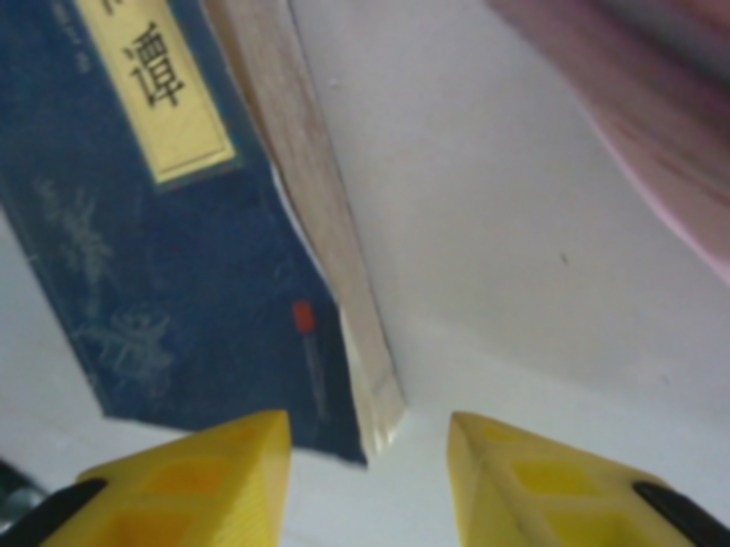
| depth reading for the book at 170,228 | 12.1 cm. |
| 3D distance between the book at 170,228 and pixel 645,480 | 11.7 cm. |
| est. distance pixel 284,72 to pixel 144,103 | 3.7 cm. |
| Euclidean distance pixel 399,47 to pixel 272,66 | 2.8 cm. |
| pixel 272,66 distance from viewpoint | 9.9 cm. |
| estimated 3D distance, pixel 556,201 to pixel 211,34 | 8.1 cm. |
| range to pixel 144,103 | 10.9 cm. |
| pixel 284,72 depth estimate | 10.1 cm. |
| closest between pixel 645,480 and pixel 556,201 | Pixel 645,480. |
